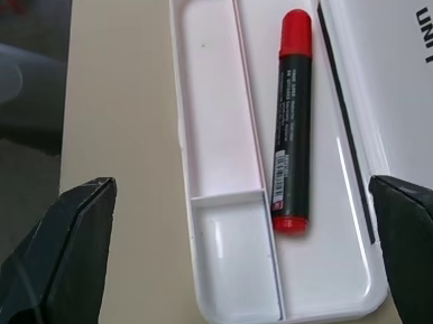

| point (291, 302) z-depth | 21 cm |
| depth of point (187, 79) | 25 cm |
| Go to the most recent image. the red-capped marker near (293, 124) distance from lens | 22 cm |
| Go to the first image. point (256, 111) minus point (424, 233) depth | 15 cm |
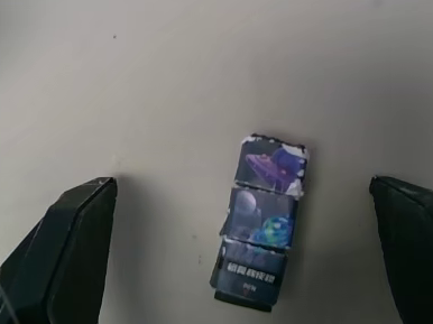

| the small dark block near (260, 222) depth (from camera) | 11 cm |
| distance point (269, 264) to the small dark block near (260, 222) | 1 cm |
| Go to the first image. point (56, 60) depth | 47 cm |
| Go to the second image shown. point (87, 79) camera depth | 13 cm |
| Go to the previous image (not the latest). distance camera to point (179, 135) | 23 cm |
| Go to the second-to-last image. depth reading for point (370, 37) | 23 cm |
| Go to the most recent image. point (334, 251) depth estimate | 12 cm |
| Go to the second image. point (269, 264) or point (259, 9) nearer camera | point (269, 264) |
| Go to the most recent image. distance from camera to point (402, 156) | 12 cm |
